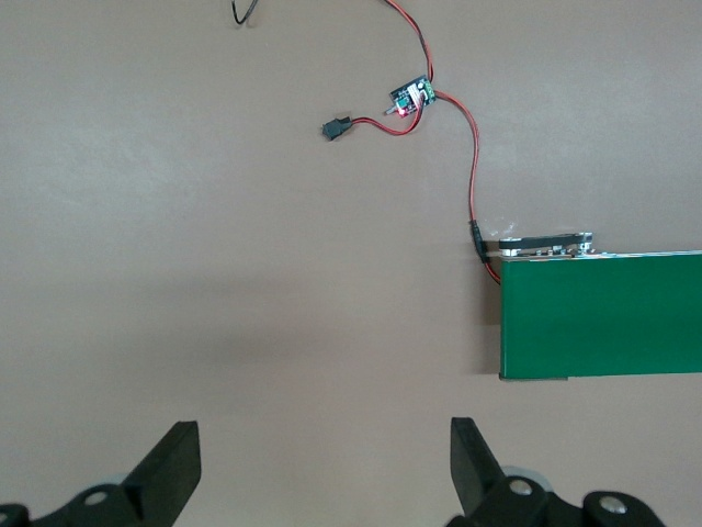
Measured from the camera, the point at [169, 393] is 63cm away.
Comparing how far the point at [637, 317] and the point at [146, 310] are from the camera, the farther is the point at [146, 310].
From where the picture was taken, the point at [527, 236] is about 57cm away.
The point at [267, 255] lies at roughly 59cm from the camera.
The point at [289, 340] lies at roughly 61cm from the camera.
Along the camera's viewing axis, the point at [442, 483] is 63cm out.
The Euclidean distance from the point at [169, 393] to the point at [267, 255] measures 26cm.
